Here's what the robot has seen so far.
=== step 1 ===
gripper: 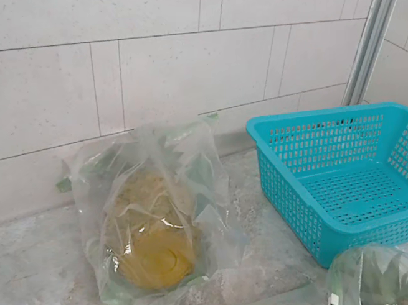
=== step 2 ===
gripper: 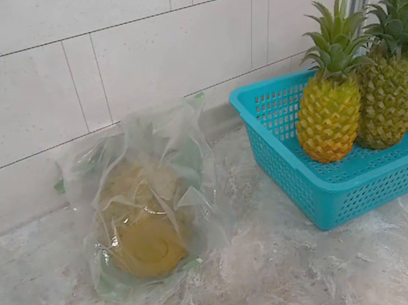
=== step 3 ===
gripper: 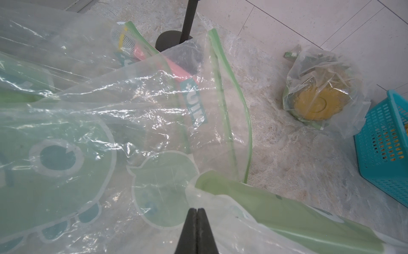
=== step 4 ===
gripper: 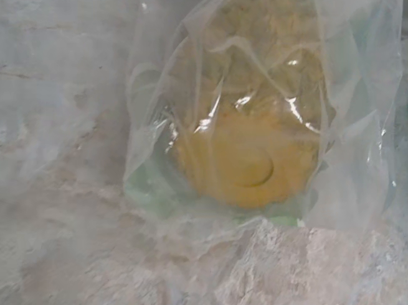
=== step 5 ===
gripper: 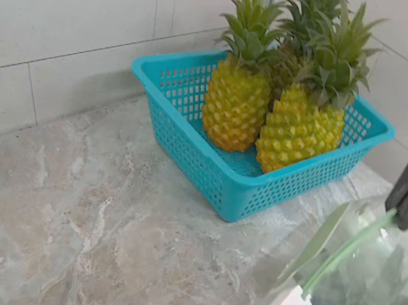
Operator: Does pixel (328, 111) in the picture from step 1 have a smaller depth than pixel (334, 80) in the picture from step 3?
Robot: Nope
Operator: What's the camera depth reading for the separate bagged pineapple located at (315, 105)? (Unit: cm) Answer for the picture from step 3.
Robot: 31.4 centimetres
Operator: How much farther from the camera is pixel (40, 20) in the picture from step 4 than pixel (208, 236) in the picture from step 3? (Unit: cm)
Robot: 28.5 centimetres
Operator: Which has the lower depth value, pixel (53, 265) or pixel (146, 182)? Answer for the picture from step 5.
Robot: Pixel (53, 265)
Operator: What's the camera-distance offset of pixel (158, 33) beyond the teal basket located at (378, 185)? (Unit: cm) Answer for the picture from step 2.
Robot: 12.2 centimetres
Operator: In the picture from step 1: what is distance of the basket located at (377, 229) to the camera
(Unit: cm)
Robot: 51.6 centimetres
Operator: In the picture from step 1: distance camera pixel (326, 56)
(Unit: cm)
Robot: 81.2 centimetres
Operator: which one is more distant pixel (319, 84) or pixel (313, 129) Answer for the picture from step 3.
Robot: Pixel (313, 129)
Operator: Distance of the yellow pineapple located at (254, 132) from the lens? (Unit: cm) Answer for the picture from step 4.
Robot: 22.5 centimetres
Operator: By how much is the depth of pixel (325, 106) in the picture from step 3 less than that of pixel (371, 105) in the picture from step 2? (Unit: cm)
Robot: 33.9 centimetres
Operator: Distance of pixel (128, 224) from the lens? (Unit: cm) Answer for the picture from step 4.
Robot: 28.4 centimetres
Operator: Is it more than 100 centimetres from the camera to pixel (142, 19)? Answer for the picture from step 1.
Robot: Nope
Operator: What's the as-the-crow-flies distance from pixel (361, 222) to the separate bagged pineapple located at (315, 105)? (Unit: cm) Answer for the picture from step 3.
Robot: 27.2 centimetres
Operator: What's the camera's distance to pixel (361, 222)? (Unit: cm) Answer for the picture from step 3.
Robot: 32.2 centimetres
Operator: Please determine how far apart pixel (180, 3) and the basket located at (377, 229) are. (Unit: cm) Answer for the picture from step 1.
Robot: 38.1 centimetres
